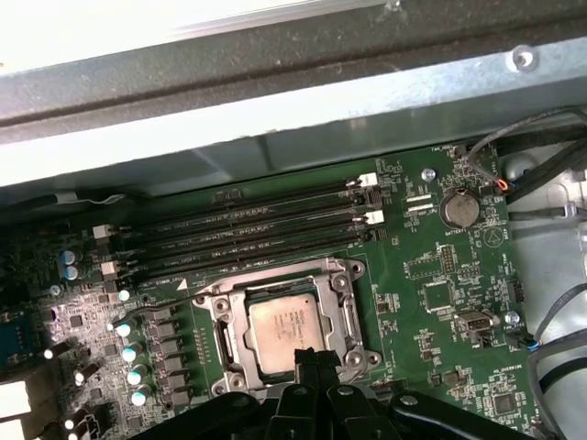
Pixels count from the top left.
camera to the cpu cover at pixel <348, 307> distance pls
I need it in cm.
The cpu cover at pixel <348, 307> sits about 20.9 cm away.
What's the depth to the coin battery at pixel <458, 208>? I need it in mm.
Roughly 211 mm from the viewpoint.
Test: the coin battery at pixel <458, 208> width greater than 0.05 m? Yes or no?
No
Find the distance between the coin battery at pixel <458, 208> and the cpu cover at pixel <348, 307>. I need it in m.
My estimate is 0.086 m.
